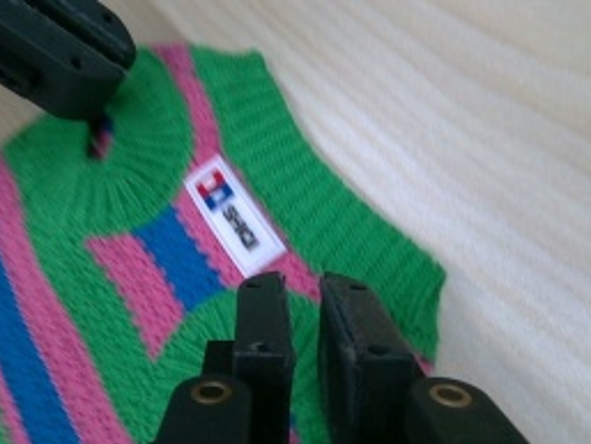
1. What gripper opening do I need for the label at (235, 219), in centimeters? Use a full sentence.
The label at (235, 219) measures 1.5 cm across.
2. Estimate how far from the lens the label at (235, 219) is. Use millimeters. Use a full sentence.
The camera is separated from the label at (235, 219) by 145 mm.
